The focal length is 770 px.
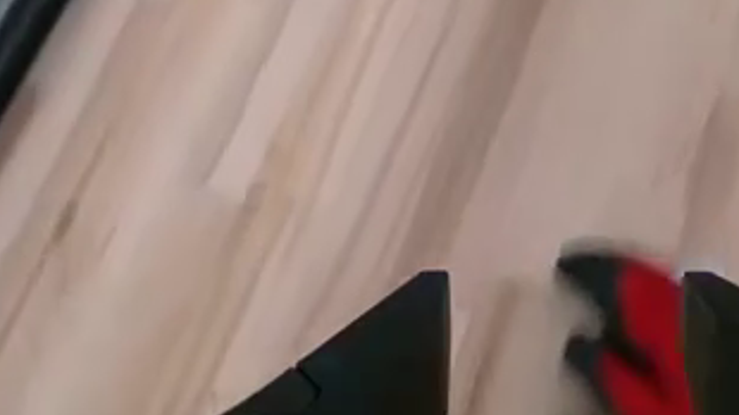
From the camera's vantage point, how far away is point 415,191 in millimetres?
425

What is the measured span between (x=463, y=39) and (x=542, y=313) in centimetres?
16.7

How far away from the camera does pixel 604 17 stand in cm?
43.6

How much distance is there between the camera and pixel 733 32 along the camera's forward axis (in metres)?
0.42

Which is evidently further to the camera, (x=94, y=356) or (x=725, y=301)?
(x=94, y=356)

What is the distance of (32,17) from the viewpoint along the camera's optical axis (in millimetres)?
484

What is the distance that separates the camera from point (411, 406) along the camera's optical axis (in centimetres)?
8.2

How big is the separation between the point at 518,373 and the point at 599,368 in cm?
8.2

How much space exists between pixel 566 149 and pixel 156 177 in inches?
9.02

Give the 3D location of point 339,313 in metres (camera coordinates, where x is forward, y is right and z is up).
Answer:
(0.413, -0.014, -0.055)

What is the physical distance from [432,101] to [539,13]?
0.08 meters

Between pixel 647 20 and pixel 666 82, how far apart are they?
1.64 inches

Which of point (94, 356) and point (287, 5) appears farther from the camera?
point (287, 5)

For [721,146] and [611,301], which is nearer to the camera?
[611,301]

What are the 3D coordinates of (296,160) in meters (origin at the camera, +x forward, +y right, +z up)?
(0.443, -0.039, 0.026)

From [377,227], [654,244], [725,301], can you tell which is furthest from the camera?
[377,227]

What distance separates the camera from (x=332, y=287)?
1.371 feet

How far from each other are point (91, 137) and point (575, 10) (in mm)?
289

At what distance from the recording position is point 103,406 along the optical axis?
0.42 metres

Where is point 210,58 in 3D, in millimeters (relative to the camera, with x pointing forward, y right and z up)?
(472, -91, 88)

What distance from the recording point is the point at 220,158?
45.2 centimetres

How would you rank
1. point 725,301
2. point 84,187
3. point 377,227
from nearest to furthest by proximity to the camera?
point 725,301
point 377,227
point 84,187

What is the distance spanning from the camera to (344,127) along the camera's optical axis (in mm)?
444
